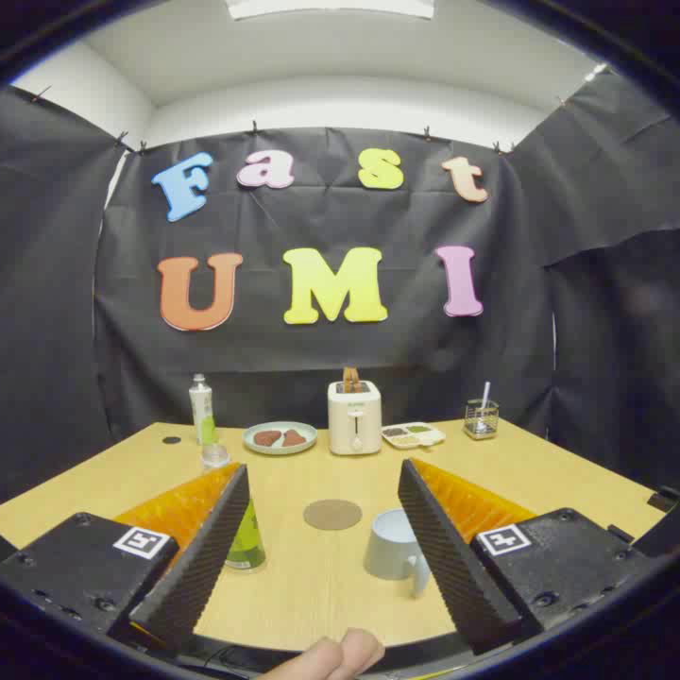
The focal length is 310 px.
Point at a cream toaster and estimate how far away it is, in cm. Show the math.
Location: (354, 417)
Opposite edges: (329, 417), (381, 417)
Apparent size = 381 - 329 = 52 px
Physical size: about 11.9 cm
Depth = focal length * physical size / apparent size = 310 * 11.9 / 52 = 70.9 cm
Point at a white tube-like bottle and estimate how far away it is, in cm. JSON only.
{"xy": [201, 408], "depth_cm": 72.7}
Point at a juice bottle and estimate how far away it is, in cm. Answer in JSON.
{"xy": [245, 538], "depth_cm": 25.3}
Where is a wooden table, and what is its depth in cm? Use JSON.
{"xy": [563, 472], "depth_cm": 40.1}
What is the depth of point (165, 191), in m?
0.96
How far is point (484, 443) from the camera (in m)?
0.66
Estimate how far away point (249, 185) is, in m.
0.99
